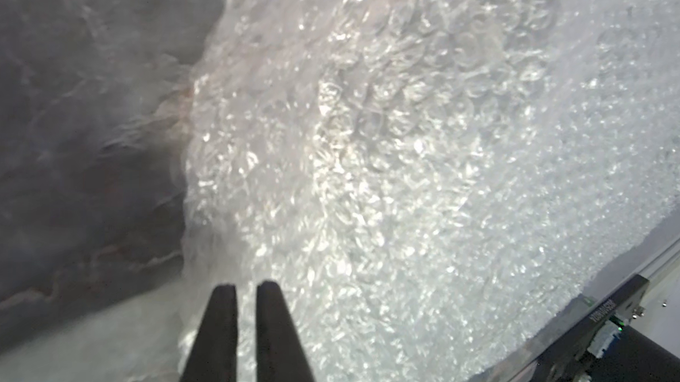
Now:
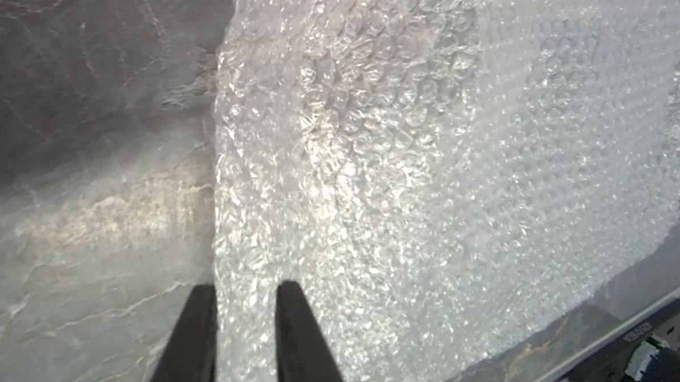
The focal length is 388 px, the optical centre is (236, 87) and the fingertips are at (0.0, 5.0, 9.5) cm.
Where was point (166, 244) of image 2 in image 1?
[116, 333]
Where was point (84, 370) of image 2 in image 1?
out of view
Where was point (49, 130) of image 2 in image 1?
out of view
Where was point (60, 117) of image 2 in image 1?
out of view
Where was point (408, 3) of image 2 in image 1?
out of view
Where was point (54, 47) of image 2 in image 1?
out of view
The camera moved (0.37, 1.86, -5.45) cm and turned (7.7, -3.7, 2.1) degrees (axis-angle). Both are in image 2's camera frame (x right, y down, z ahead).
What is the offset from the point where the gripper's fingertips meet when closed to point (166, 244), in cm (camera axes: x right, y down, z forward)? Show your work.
In image 1: (116, 333)
Lens distortion: small
With the camera's turn undone = (116, 333) rotated by (-7.7, 3.7, -2.1) degrees = (143, 412)
Parallax in y = 412 - 244 = 168 px
Pixels from centre = 412 - 87 = 325 px
Depth = (focal length · move down - pixels from centre · move ahead) / parallax = (388 · 1.86 - 325 · (-5.45)) / 168 = (721.68 - (-1771.25)) / 168 = 2492.93 / 168 = 14.8 cm
Right of the camera ≈ -2.7 cm
Down from the camera ≈ 5.7 cm
Offset = (right, down, depth) - fingertips = (-2.7, 5.7, 14.8) - (0.0, 5.0, 9.5) = (-2.7, 0.7, 5.3) cm
Between the fingers? no
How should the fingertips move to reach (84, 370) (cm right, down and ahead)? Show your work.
In image 1: out of view, so can't triangulate
Depth by eye ≈ 14.2 cm
Right of the camera ≈ -5.6 cm
Down from the camera ≈ 9.8 cm
Offset = (right, down, depth) - fingertips = (-5.6, 9.8, 14.2) - (0.0, 5.0, 9.5) = (-5.6, 4.8, 4.7) cm
Between the fingers? no
